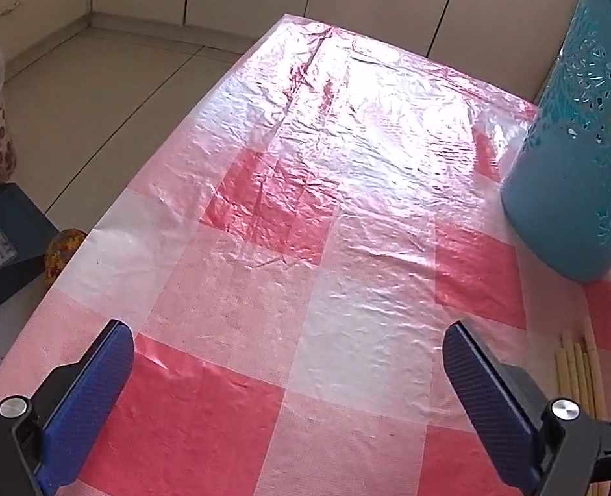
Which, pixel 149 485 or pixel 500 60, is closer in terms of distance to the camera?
pixel 149 485

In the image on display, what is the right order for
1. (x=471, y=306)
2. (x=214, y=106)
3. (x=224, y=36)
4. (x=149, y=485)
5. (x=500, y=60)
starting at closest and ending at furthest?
(x=149, y=485), (x=471, y=306), (x=214, y=106), (x=500, y=60), (x=224, y=36)

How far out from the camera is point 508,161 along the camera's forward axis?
266 mm

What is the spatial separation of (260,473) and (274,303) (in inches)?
2.54

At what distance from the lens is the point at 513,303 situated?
0.18 m

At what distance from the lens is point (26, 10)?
0.76 meters

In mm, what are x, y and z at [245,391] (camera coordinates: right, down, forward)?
(-19, 48, 127)

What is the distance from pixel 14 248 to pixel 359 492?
688 millimetres

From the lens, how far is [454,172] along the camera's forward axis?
0.24 m

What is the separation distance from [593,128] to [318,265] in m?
0.15

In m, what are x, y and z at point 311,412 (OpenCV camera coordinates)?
(0.003, 0.056, 0.128)

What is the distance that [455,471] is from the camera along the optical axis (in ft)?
0.41

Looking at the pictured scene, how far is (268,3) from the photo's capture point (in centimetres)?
97.9

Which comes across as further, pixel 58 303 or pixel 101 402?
pixel 58 303

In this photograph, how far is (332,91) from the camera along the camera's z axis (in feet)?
0.85

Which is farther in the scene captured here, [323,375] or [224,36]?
[224,36]

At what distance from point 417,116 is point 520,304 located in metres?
0.15

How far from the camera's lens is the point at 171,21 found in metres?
1.06

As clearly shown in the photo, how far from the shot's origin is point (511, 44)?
90.7 centimetres

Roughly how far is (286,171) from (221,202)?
1.59 inches

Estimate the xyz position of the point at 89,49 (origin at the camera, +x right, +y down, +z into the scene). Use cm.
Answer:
(-67.8, -61.4, 101.1)

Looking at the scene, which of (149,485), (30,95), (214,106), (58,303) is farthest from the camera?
(30,95)
